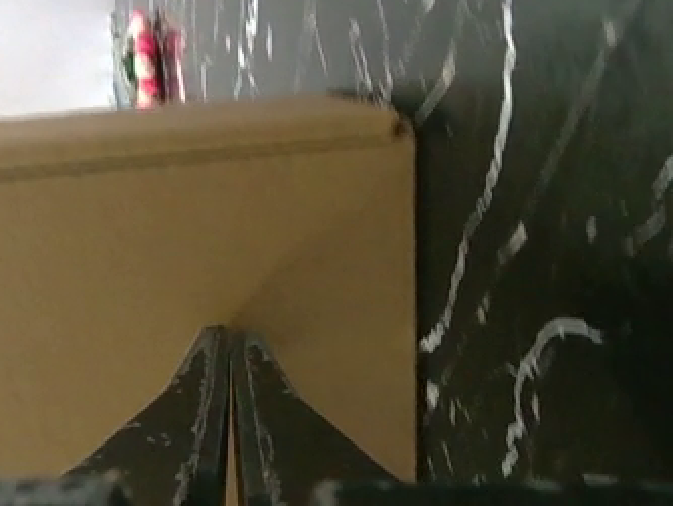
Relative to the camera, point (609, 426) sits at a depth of 11.2 centimetres.
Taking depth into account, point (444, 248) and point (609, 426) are 4.9 centimetres apart.
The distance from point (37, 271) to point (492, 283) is 7.8 centimetres.
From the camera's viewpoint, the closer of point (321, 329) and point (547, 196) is point (547, 196).
